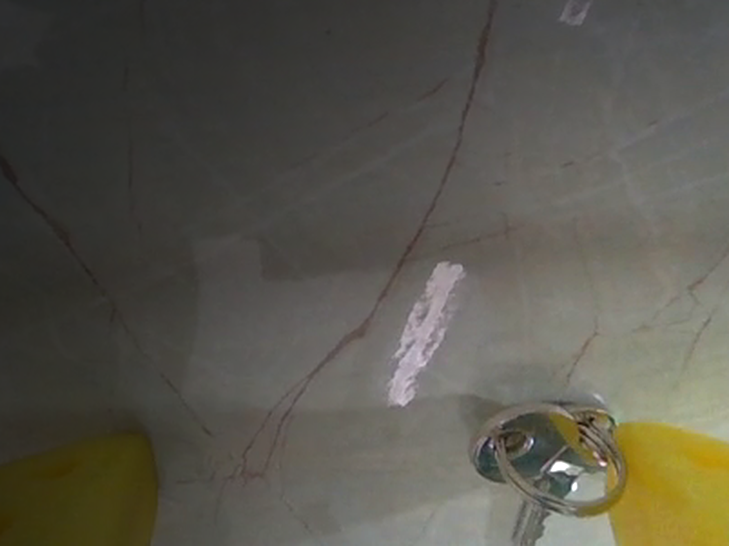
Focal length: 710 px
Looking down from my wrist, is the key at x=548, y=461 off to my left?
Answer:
no
